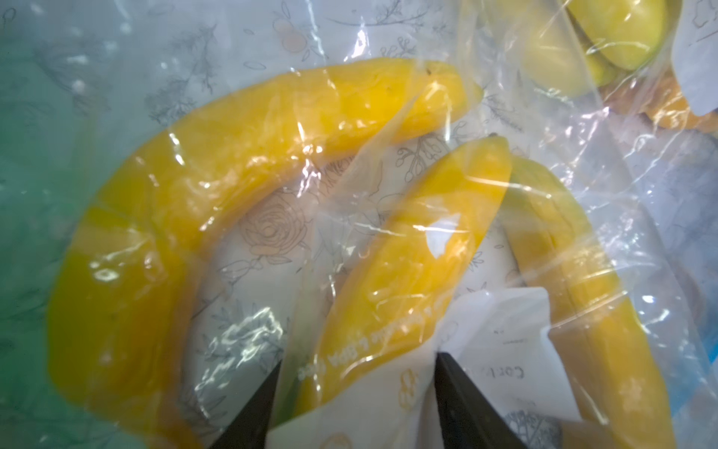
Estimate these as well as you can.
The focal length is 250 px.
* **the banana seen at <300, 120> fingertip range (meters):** 0.090
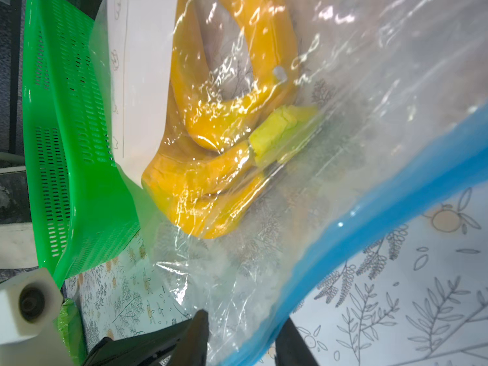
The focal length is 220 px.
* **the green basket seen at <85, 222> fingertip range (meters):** 0.172
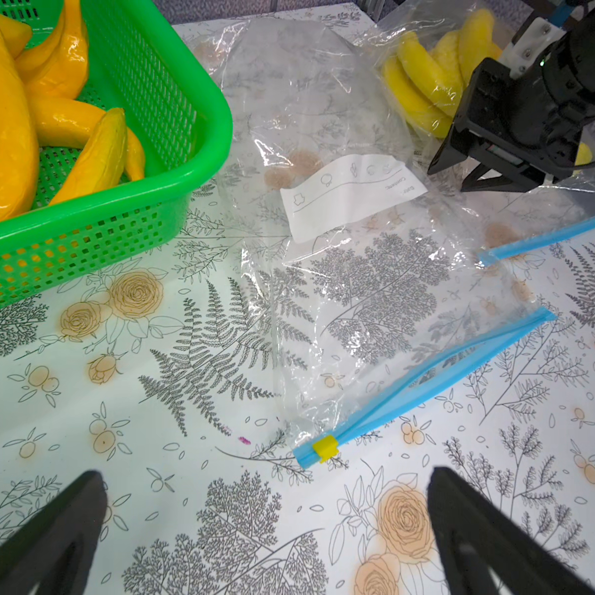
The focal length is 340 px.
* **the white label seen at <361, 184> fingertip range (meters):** 0.235
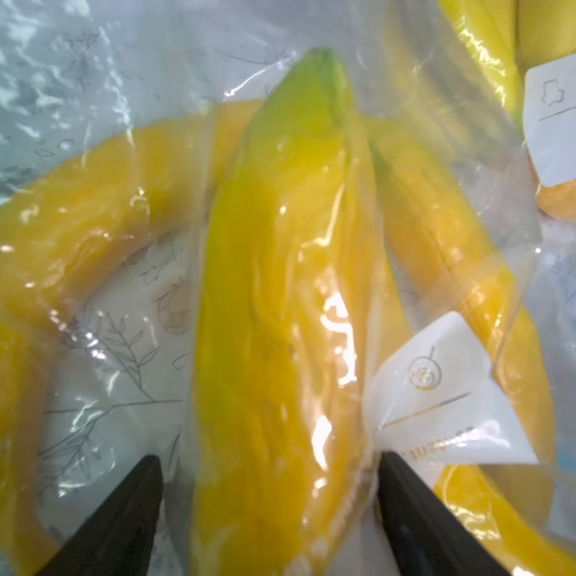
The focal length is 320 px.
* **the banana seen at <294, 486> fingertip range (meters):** 0.033
